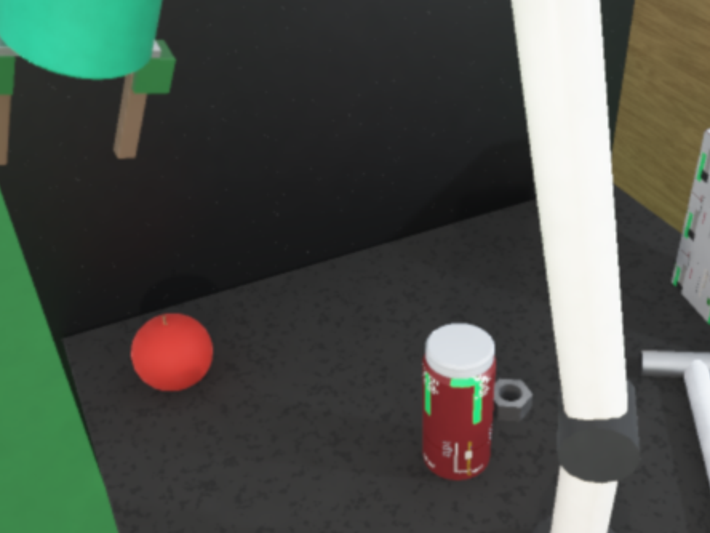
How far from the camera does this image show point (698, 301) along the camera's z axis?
96.6 centimetres

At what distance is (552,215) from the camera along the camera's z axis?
19.44 inches

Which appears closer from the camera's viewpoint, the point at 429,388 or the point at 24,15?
the point at 24,15

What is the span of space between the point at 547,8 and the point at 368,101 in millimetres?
589

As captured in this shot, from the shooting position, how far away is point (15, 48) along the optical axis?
472 mm

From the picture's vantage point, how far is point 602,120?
0.462 metres

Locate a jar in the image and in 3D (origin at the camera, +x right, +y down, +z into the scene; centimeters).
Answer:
(458,400), at (8.7, 11.4, 72.6)

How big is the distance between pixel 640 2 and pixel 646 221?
0.965 m

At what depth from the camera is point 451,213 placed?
1.146m

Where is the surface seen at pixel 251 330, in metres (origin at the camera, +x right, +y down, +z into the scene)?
(-0.117, 0.073, 0.985)

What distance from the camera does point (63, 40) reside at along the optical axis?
461 mm

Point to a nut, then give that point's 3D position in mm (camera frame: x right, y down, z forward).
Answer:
(514, 392), at (162, 128, 868)

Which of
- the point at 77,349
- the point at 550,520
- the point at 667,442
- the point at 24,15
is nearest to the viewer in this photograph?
the point at 24,15

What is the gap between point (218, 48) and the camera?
2.944 feet

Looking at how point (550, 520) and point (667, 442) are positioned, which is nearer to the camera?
point (550, 520)

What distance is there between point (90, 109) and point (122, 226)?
0.138 meters

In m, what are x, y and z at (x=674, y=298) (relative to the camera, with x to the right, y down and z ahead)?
(0.373, 0.037, 0.992)

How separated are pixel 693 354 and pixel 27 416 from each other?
1602mm

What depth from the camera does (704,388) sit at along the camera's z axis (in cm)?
83.6
